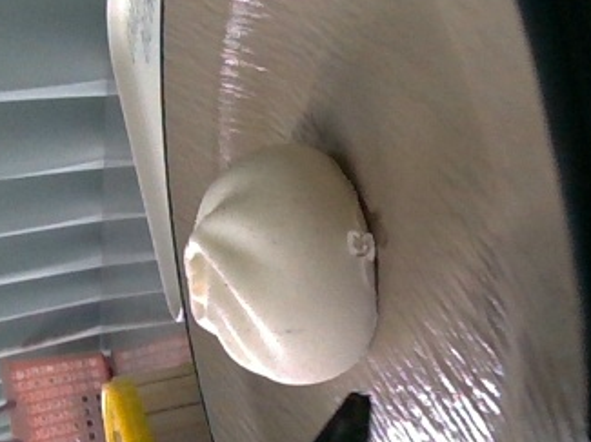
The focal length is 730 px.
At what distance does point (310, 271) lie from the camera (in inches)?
6.07

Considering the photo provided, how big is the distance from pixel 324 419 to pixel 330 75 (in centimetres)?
9.9

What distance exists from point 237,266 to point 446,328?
0.157 feet

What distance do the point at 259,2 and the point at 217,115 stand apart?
49 millimetres

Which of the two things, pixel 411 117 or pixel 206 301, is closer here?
pixel 411 117

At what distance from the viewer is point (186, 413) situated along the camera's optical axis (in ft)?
1.281

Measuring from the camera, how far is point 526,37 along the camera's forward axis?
2.79 inches

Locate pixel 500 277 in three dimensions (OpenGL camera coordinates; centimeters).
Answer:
(3.4, -0.9, -11.7)

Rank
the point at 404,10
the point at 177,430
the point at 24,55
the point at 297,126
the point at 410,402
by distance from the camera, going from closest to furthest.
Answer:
the point at 404,10
the point at 410,402
the point at 297,126
the point at 177,430
the point at 24,55

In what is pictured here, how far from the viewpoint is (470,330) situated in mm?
130

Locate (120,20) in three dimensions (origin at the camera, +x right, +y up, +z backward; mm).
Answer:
(-134, 155, -590)

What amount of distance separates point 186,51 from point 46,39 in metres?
0.557

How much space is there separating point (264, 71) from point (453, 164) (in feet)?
0.282

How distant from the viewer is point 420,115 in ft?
0.447

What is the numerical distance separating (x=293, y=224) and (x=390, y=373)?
0.139 ft

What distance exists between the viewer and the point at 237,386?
244mm

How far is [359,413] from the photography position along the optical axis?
0.287 feet

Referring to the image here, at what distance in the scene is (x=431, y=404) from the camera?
0.484 ft

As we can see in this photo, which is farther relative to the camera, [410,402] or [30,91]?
[30,91]

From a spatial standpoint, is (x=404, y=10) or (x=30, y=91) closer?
(x=404, y=10)

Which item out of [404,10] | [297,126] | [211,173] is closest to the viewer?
[404,10]

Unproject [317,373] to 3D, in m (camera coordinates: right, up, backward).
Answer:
(0.005, -0.035, -0.163)

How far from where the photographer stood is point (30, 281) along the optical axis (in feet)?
3.681
